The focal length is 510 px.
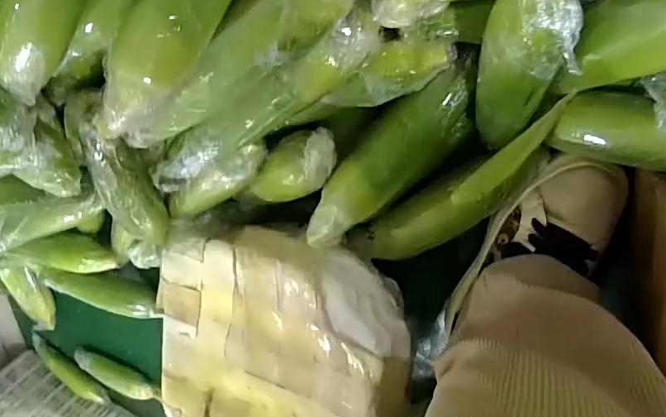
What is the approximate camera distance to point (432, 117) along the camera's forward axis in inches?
15.90

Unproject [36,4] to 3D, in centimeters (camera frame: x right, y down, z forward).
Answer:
(-16.4, -12.8, 24.4)

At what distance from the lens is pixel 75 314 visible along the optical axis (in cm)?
100.2

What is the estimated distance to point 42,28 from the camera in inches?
10.27

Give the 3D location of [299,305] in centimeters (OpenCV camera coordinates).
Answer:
(-3.3, 9.7, 50.2)

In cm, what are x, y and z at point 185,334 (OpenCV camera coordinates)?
(-17.4, 14.7, 56.8)

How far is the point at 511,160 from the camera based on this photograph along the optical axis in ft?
1.290

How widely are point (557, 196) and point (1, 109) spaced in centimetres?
43.7

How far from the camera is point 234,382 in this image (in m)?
0.556

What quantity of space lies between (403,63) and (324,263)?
0.205 m

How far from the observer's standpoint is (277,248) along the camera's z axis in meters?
0.492

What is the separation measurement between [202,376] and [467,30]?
473mm

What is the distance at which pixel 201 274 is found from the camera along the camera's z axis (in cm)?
54.1

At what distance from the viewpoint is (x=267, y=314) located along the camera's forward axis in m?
0.520

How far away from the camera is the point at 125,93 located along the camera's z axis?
281 mm

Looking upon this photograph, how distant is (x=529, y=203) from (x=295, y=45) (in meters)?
0.265
